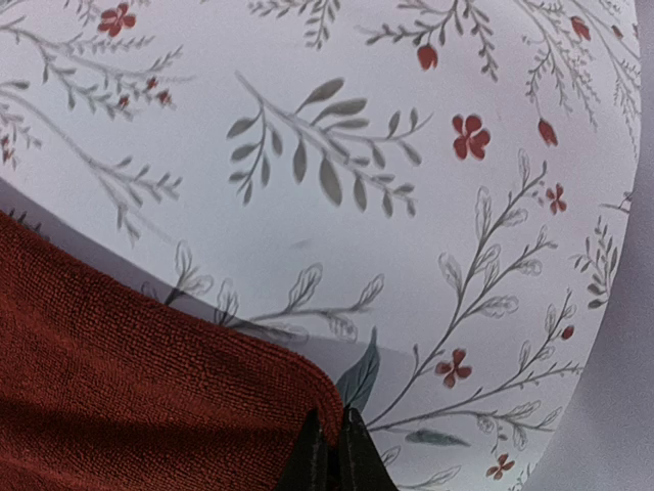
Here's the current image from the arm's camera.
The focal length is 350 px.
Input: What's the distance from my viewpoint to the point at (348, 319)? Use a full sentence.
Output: Looking through the camera, the point at (348, 319) is about 10.2 centimeters away.
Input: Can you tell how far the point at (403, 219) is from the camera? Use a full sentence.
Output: From where the picture was taken, the point at (403, 219) is about 10.4 centimeters away.
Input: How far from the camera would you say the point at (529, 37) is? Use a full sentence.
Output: Seen from the camera, the point at (529, 37) lies at a depth of 11.2 centimeters.
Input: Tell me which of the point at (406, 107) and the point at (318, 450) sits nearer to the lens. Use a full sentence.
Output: Of the two, the point at (406, 107) and the point at (318, 450), the one nearest the camera is the point at (318, 450).
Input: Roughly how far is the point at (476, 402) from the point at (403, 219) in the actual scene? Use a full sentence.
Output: The segment joining the point at (476, 402) and the point at (403, 219) has a length of 7.4 centimeters.
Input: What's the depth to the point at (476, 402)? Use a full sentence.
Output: The point at (476, 402) has a depth from the camera of 11.2 centimeters.
